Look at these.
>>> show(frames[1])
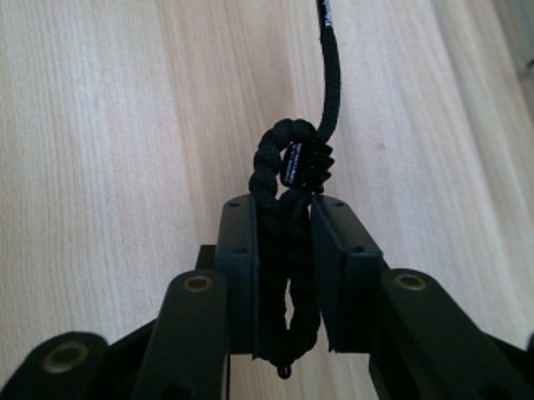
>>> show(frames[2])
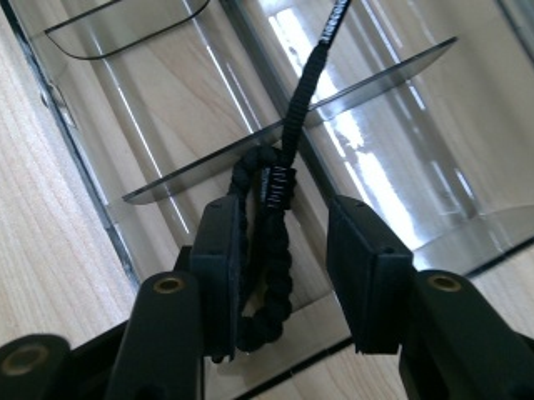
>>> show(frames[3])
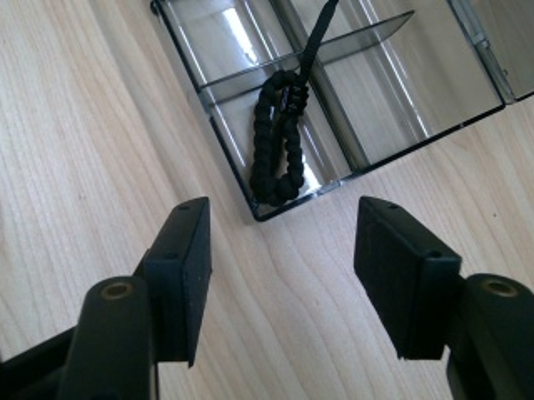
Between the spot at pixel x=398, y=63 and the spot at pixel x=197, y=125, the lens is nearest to the spot at pixel x=197, y=125.
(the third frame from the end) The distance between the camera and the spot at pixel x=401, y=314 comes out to 6.2 centimeters.
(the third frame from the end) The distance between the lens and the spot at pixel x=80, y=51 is 13.9 centimeters.
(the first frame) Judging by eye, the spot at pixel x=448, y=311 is 6.3 centimeters from the camera.
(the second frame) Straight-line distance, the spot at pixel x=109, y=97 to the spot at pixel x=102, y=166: 2.6 centimeters.
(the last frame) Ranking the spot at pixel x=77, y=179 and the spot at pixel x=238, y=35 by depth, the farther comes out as the spot at pixel x=238, y=35.
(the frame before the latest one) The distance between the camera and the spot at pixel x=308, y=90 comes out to 11.1 centimeters.
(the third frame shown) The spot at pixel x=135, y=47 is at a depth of 17.3 centimeters.
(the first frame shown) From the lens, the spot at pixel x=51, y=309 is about 12.7 centimeters away.
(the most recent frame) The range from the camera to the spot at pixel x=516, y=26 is 22.8 centimeters.
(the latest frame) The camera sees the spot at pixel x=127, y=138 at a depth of 16.7 centimeters.
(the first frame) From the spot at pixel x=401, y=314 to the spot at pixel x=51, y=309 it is 12.2 centimeters.
